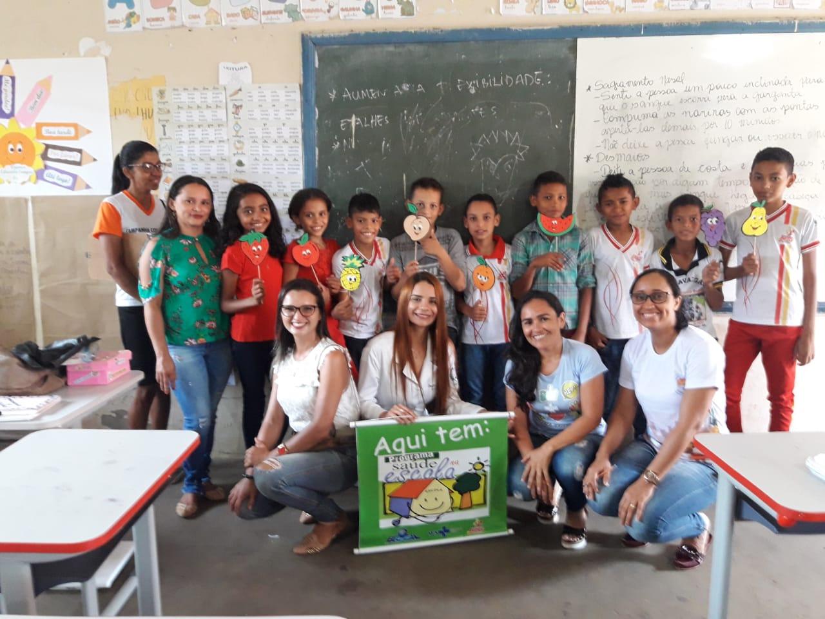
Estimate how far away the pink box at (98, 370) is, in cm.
225.0
